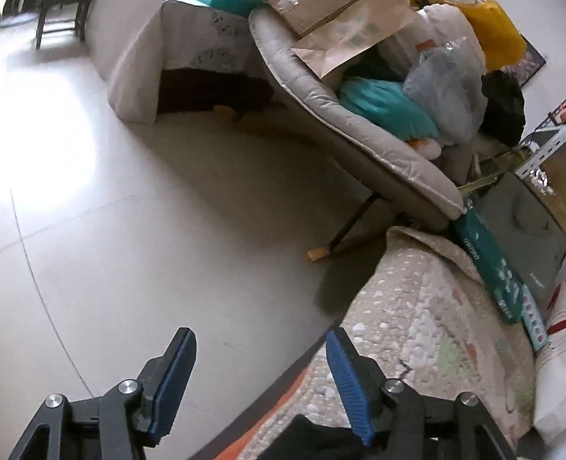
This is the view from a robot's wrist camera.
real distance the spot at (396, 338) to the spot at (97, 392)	506mm
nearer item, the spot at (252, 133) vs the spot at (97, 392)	the spot at (97, 392)
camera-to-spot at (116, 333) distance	415mm
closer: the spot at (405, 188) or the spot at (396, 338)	the spot at (396, 338)
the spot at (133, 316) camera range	455mm
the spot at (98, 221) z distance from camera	519mm
